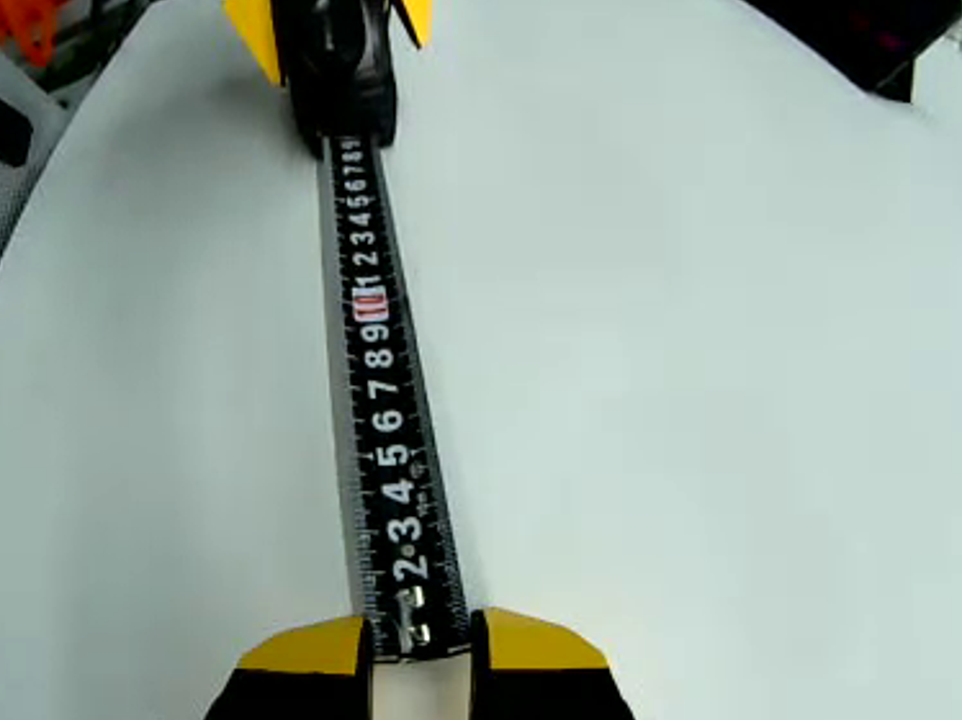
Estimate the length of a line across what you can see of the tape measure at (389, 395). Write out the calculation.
Physical size ≈ 2.5 cm
Edge pixels: (335, 406), (424, 389)
Size in pixels = sqrt((424 - 335)^2 + (406 - 389)^2) = 91 px
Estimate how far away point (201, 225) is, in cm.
20.6
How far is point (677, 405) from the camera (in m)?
0.154
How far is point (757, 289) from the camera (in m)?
0.177
